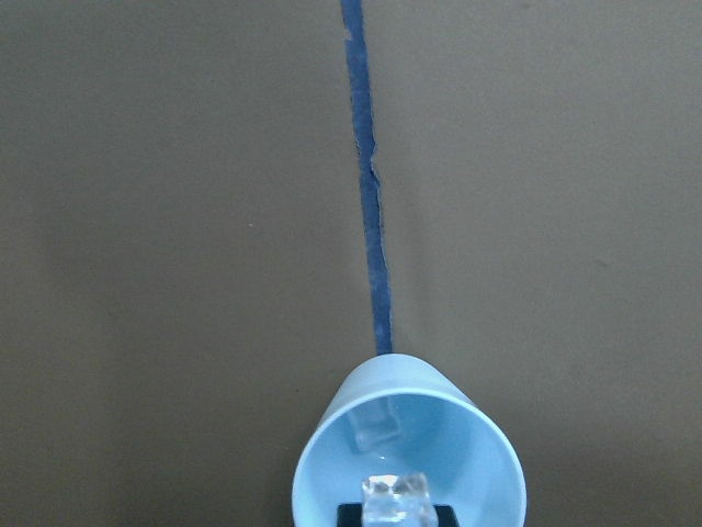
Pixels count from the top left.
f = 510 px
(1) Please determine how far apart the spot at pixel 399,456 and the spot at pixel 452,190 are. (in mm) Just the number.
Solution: 129
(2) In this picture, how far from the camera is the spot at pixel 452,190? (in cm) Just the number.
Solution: 24.0
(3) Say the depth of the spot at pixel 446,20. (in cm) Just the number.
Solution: 23.3
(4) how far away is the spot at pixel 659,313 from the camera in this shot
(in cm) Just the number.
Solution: 24.2
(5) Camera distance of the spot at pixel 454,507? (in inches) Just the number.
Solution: 8.1
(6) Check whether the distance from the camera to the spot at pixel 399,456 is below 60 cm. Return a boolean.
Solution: true
